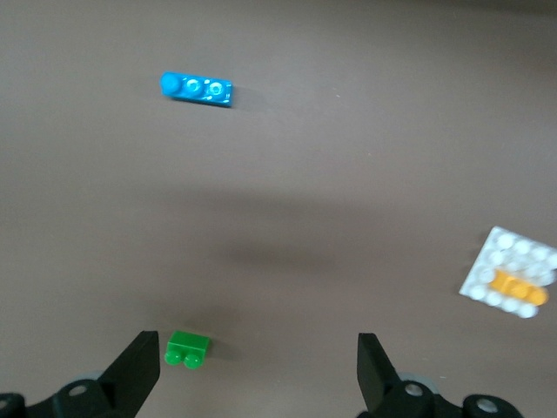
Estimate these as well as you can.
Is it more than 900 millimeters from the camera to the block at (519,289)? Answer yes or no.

no

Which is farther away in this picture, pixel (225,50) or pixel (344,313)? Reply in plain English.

As for pixel (225,50) and pixel (344,313), the farther away is pixel (344,313).

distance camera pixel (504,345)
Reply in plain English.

The distance between the lens and pixel (504,345) is 602 millimeters.

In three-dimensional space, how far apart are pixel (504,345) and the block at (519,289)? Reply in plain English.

The distance separating pixel (504,345) and the block at (519,289) is roughly 117 millimeters.

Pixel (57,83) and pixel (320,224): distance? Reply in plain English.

Pixel (57,83) and pixel (320,224) are 459 millimeters apart.

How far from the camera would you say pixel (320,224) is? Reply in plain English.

The depth of pixel (320,224) is 553 millimeters.

